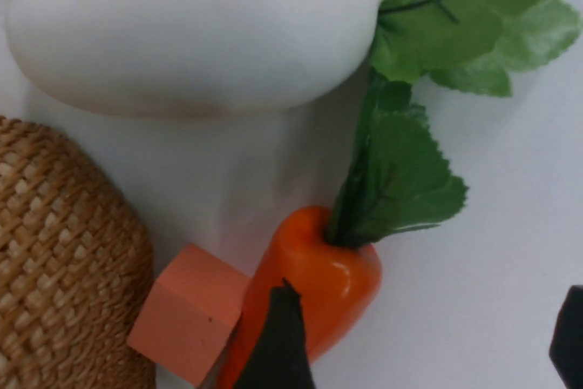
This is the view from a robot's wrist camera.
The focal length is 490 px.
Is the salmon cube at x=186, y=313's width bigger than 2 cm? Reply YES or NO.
YES
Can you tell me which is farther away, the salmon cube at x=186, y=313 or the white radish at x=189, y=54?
salmon cube
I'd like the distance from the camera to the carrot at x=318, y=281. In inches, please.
6.0
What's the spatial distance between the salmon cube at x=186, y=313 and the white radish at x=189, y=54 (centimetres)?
8.8
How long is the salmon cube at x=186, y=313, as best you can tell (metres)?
0.045
